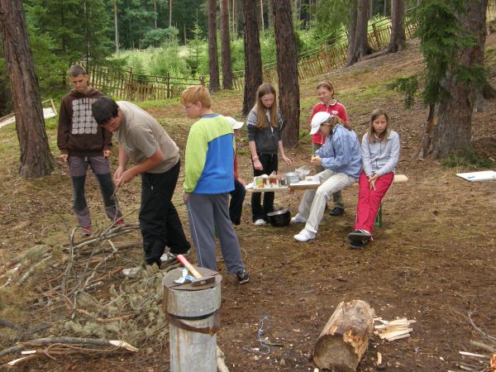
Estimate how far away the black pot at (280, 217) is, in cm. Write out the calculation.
Endpoints: (267, 217), (291, 217)
Actual span ≈ 28.0 cm
Span in the image = 291 - 267 = 24 px
Focal length ≈ 510 px
Distance from the camera = focal length * actual span / span in the image = 510 * 28.0 / 24 = 595.0 cm
